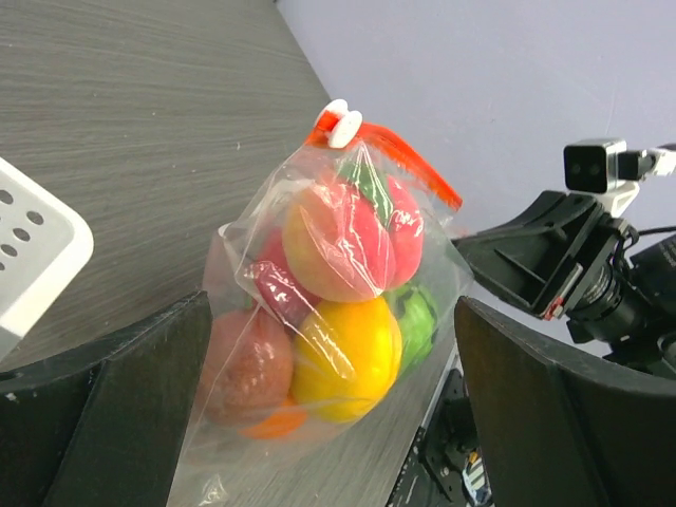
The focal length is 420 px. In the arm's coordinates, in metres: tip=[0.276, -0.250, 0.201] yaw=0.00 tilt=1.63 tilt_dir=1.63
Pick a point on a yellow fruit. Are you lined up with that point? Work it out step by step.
Yellow fruit: pixel (349, 342)
Where the gripper would land if lowered straight down: (101, 433)
Error right in the picture ≈ 0.060 m
Error up in the picture ≈ 0.031 m
Picture right, in the arm's axes = (cos(yaw), sin(yaw)) = (cos(0.00), sin(0.00)) = (1.000, 0.000)
Picture up, in the arm's axes = (-sin(yaw), cos(yaw)) = (0.000, 1.000)
Move = error right * picture right + error up * picture up = 0.060 * (1.000, 0.000) + 0.031 * (0.000, 1.000) = (0.060, 0.031) m
New position = tip + move = (0.276, -0.250) + (0.060, 0.031) = (0.336, -0.219) m
Length of the move = sqrt(0.060^2 + 0.031^2) = 0.068 m
Lined up (within 0.02 m)? 0.068 >= 0.02, so no
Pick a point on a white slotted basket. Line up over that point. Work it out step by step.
White slotted basket: pixel (45, 238)
Where the gripper would land if lowered straight down: (101, 433)
Error right in the picture ≈ -0.082 m
Error up in the picture ≈ 0.055 m
Picture right, in the arm's axes = (cos(yaw), sin(yaw)) = (cos(0.00), sin(0.00)) = (1.000, 0.000)
Picture up, in the arm's axes = (-sin(yaw), cos(yaw)) = (0.000, 1.000)
Move = error right * picture right + error up * picture up = -0.082 * (1.000, 0.000) + 0.055 * (0.000, 1.000) = (-0.082, 0.055) m
New position = tip + move = (0.276, -0.250) + (-0.082, 0.055) = (0.194, -0.195) m
Length of the move = sqrt((-0.082)^2 + 0.055^2) = 0.099 m
Already lined up (within 0.02 m)? 0.099 >= 0.02, so no
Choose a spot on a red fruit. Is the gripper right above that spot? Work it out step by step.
Red fruit: pixel (247, 372)
Where the gripper would land if lowered straight down: (101, 433)
Error right in the picture ≈ 0.028 m
Error up in the picture ≈ 0.016 m
Picture right, in the arm's axes = (cos(yaw), sin(yaw)) = (cos(0.00), sin(0.00)) = (1.000, 0.000)
Picture up, in the arm's axes = (-sin(yaw), cos(yaw)) = (0.000, 1.000)
Move = error right * picture right + error up * picture up = 0.028 * (1.000, 0.000) + 0.016 * (0.000, 1.000) = (0.028, 0.016) m
New position = tip + move = (0.276, -0.250) + (0.028, 0.016) = (0.304, -0.234) m
Length of the move = sqrt(0.028^2 + 0.016^2) = 0.032 m
Lined up (within 0.02 m)? 0.032 >= 0.02, so no
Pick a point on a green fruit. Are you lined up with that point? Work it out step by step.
Green fruit: pixel (362, 174)
Where the gripper would land if lowered straight down: (101, 433)
Error right in the picture ≈ 0.014 m
Error up in the picture ≈ 0.088 m
Picture right, in the arm's axes = (cos(yaw), sin(yaw)) = (cos(0.00), sin(0.00)) = (1.000, 0.000)
Picture up, in the arm's axes = (-sin(yaw), cos(yaw)) = (0.000, 1.000)
Move = error right * picture right + error up * picture up = 0.014 * (1.000, 0.000) + 0.088 * (0.000, 1.000) = (0.014, 0.088) m
New position = tip + move = (0.276, -0.250) + (0.014, 0.088) = (0.290, -0.162) m
Length of the move = sqrt(0.014^2 + 0.088^2) = 0.089 m
Lined up (within 0.02 m)? 0.089 >= 0.02, so no
